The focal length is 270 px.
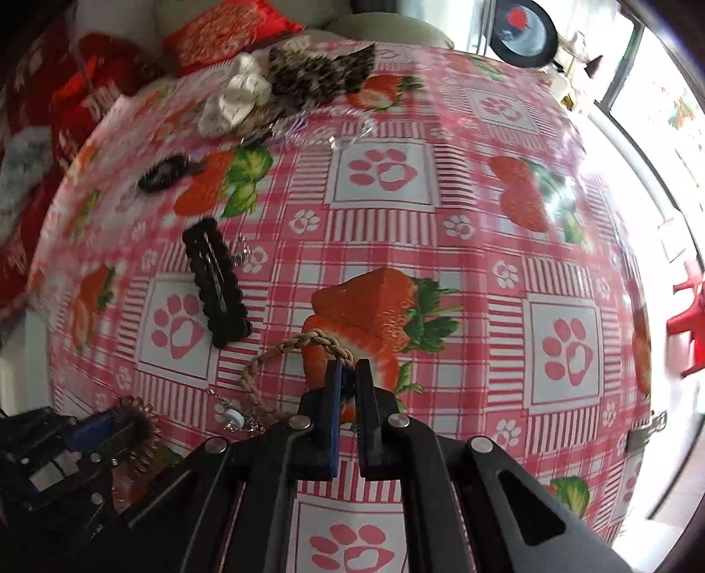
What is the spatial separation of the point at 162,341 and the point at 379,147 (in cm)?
20.8

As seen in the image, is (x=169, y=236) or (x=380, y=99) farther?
(x=380, y=99)

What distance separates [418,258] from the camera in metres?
0.151

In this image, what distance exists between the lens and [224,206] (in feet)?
0.584

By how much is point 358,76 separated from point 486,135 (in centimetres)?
13.4

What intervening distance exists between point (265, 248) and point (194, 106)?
0.278m

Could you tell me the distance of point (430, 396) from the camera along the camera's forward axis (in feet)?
0.421

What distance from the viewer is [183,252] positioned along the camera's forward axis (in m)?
0.170

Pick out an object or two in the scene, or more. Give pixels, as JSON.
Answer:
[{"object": "tan braided bracelet", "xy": [281, 351]}]

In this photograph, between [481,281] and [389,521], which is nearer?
[389,521]

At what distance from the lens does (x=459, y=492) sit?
5.8 centimetres

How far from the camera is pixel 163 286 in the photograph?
6.41 inches

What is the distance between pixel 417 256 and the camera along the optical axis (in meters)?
0.152

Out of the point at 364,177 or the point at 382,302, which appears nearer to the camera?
the point at 382,302

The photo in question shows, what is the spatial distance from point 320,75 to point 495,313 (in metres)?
0.240

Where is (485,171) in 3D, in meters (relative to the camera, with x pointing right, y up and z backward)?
(0.106, 0.098, -0.168)

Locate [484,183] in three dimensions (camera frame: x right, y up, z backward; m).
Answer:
(0.101, 0.085, -0.165)

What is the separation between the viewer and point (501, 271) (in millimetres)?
144
